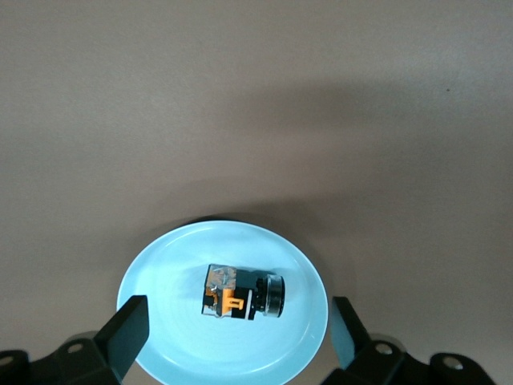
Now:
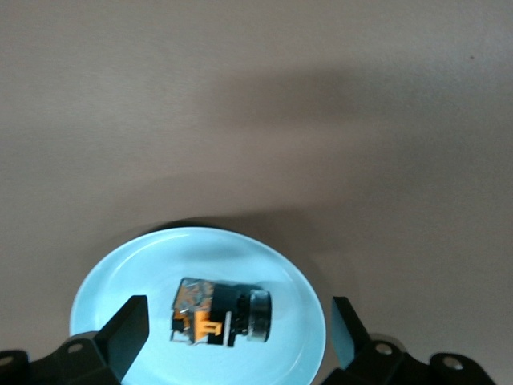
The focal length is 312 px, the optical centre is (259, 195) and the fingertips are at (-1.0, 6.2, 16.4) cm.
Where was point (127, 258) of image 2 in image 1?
[165, 247]
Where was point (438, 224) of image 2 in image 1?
[422, 222]
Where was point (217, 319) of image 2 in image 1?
[240, 296]
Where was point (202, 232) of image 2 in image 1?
[226, 225]
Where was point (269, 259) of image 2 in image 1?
[282, 249]
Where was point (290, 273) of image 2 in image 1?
[299, 262]
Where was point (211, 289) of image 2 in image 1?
[234, 273]
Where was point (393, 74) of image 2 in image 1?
[383, 90]
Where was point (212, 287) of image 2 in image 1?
[234, 271]
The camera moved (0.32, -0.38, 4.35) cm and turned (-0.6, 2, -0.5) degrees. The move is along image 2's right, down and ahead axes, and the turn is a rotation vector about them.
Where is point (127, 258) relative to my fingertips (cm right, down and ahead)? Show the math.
Match in image 1: (165, 247)
Lens distortion: small
With the camera's turn undone = (165, 247) rotated by (0.6, -2, 0.5) degrees = (153, 243)
Shift in x = 153 - 127 = 26 px
Pixels from centre = 153 - 259 = -106 px
Depth = (focal length * move right - pixels from centre * move ahead) / shift = (312 * 0.32 - (-106) * 4.35) / 26 = (99.84 - (-461.1)) / 26 = 560.94 / 26 = 21.6 cm
Right of the camera = (x - centre x) * depth / focal length = (127 - 259) * 21.6 / 312 = -9.1 cm
Down from the camera = (y - centre y) * depth / focal length = (258 - 195) * 21.6 / 312 = 4.4 cm
Offset = (right, down, depth) - fingertips = (-9.1, 4.4, 21.6) - (-1.0, 6.2, 16.4) = (-8.1, -1.8, 5.2) cm
Would closing now pinch that exact spot? no
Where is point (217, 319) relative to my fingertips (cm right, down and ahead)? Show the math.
Match in image 1: (240, 296)
Lens distortion: small
With the camera's turn undone = (240, 296) rotated by (0.6, -2, 0.5) degrees = (228, 292)
Shift in y = 292 - 319 = -27 px
Pixels from centre = 292 - 195 = 97 px
Depth = (focal length * move down - pixels from centre * move ahead) / shift = (312 * (-0.38) - 97 * 4.35) / (-27) = (-118.56 - 421.95) / (-27) = -540.51 / (-27) = 20.0 cm
Right of the camera = (x - centre x) * depth / focal length = (217 - 259) * 20.0 / 312 = -2.7 cm
Down from the camera = (y - centre y) * depth / focal length = (319 - 195) * 20.0 / 312 = 7.9 cm
Offset = (right, down, depth) - fingertips = (-2.7, 7.9, 20.0) - (-1.0, 6.2, 16.4) = (-1.7, 1.7, 3.6) cm
Would closing now pinch that exact spot? no
